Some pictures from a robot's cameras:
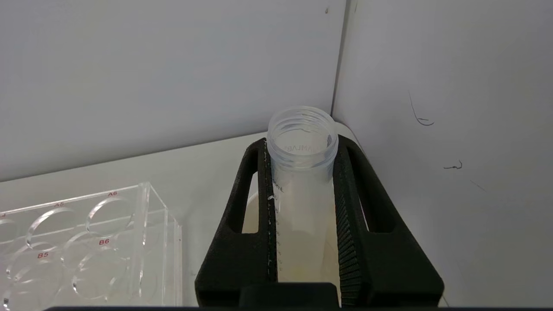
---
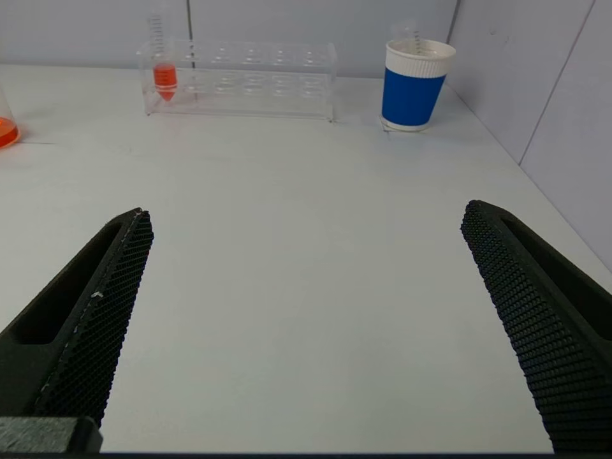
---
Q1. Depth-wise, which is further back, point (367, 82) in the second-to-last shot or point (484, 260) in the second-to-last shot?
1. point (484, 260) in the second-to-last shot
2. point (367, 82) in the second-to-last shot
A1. 2

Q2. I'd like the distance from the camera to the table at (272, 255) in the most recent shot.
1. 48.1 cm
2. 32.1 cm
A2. 2

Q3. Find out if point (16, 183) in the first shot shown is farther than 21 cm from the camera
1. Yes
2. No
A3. 1

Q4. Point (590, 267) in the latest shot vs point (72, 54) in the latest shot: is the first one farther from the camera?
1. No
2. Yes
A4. 1

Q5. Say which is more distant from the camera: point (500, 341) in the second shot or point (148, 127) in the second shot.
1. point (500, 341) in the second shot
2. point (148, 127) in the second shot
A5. 2

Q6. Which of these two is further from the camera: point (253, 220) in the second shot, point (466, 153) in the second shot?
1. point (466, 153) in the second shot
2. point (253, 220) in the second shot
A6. 1

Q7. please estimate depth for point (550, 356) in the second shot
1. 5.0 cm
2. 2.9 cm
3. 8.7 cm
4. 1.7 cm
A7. 3

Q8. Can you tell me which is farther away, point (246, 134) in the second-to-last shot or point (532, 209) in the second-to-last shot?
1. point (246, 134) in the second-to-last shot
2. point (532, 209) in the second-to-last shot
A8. 1

